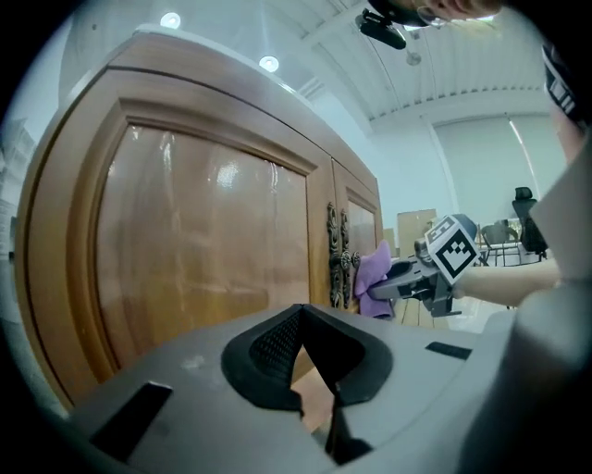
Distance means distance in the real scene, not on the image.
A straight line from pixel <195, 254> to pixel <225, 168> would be 2.6 in long.
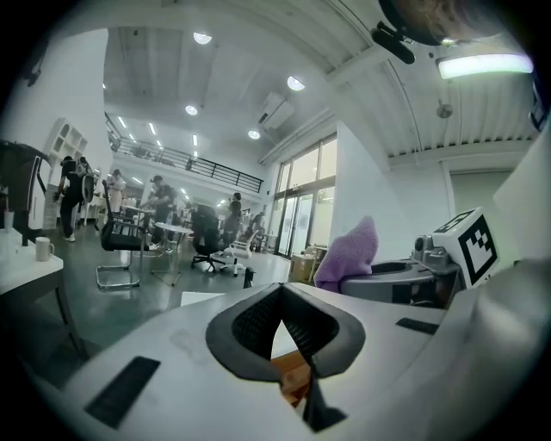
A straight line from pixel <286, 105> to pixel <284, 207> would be 140.4 in long.
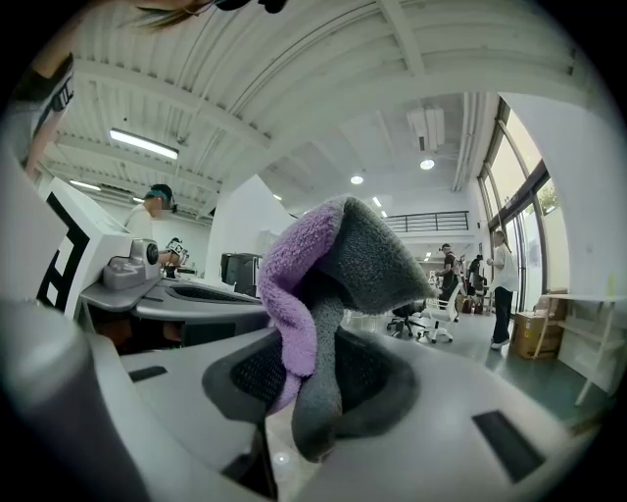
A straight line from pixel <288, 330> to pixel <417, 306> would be 99.3 in long.
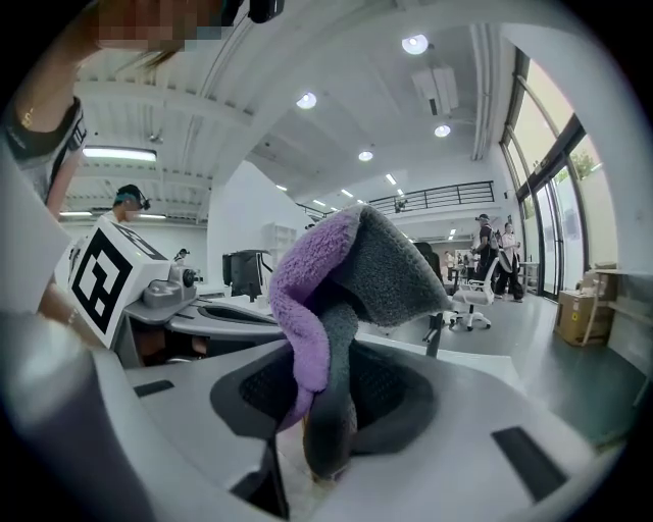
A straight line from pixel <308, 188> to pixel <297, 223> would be 84.0 in long.
